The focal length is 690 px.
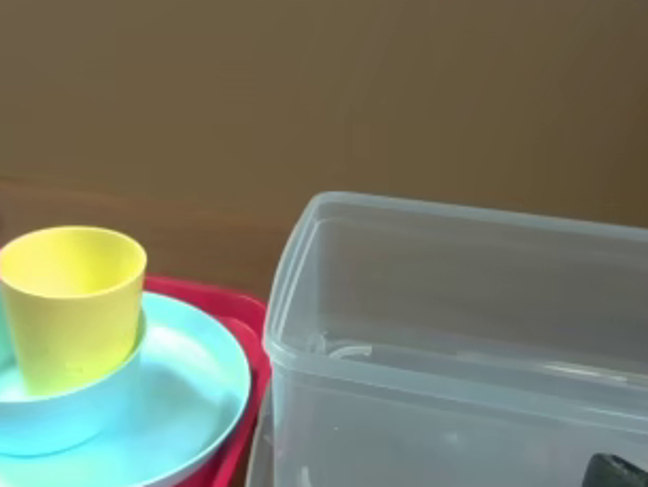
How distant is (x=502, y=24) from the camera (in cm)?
54.8

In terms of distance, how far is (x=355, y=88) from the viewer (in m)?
0.587

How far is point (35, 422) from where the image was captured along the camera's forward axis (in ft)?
1.035

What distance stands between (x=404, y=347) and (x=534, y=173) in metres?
0.222

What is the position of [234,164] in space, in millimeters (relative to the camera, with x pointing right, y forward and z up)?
(-84, 634, 73)

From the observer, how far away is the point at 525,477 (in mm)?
291

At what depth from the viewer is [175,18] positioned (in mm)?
580

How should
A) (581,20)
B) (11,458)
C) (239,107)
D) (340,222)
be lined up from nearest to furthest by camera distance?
(11,458) → (340,222) → (581,20) → (239,107)

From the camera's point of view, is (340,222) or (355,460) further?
(340,222)

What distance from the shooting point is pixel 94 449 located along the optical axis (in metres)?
0.343

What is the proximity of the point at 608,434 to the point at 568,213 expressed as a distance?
37.1 cm

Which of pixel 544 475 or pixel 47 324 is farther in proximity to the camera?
pixel 47 324

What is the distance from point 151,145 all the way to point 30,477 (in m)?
0.378

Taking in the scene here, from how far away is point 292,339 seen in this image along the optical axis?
0.326 metres

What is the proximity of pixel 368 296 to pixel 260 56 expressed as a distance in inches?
9.77

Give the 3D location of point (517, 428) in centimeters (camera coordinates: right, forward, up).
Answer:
(7.3, 27.5, -7.1)

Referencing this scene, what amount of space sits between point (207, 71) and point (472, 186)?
25.1 cm

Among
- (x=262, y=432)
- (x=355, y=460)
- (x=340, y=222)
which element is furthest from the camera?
(x=340, y=222)

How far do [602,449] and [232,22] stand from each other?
44.1 centimetres

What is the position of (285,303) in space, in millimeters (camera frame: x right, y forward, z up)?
(-18, 309, -26)

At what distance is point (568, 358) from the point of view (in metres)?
0.460

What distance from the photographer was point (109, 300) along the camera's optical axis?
0.324m

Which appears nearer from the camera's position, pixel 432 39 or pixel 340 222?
pixel 340 222
